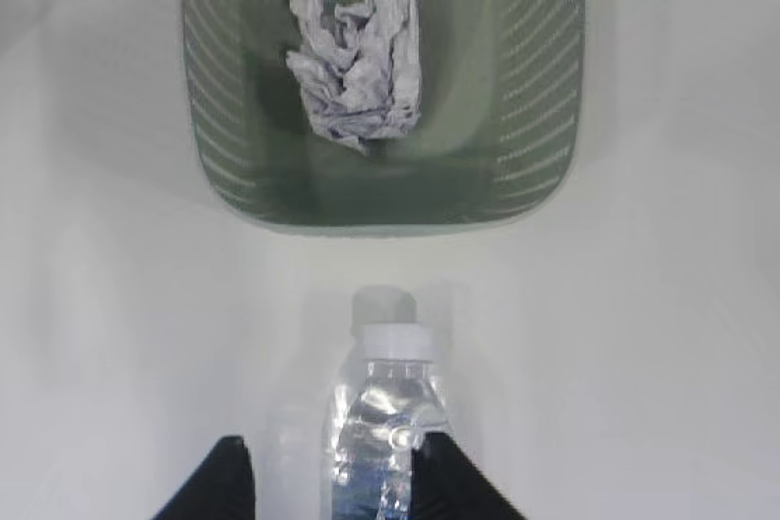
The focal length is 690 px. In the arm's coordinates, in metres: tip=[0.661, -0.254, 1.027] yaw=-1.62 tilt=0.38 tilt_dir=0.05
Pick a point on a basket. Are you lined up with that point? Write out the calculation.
Basket: pixel (382, 195)
Where the gripper would land: (339, 336)
Offset right in the image ≈ 0.023 m
Offset up in the image ≈ 0.071 m
Image right, in the arm's axes = (cos(yaw), sin(yaw)) = (cos(-1.62), sin(-1.62)) = (-0.049, -0.999)
Image up, in the arm's axes = (-sin(yaw), cos(yaw)) = (0.999, -0.049)
Move = offset right * image right + offset up * image up = 0.023 * (-0.049, -0.999) + 0.071 * (0.999, -0.049) = (0.070, -0.026) m
New position = tip + move = (0.661, -0.254) + (0.070, -0.026) = (0.731, -0.280) m
Distance to move = sqrt(0.070^2 + (-0.026)^2) = 0.075 m
Lined up (within 0.02 m)? 0.075 >= 0.02, so no
